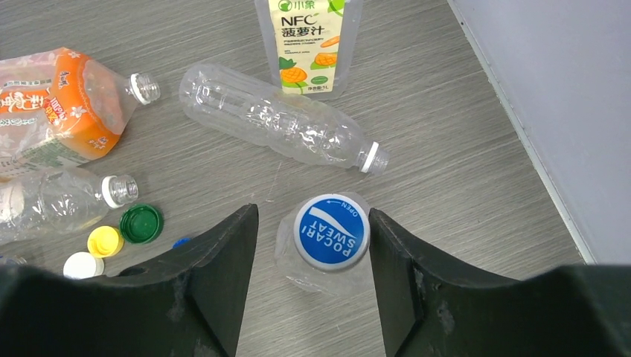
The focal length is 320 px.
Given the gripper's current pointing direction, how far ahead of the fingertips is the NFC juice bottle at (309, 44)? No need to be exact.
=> 16 centimetres
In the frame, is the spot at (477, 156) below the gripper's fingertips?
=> no
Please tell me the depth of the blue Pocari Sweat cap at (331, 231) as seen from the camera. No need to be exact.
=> 12 centimetres
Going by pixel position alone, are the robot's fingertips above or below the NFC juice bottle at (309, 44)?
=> below
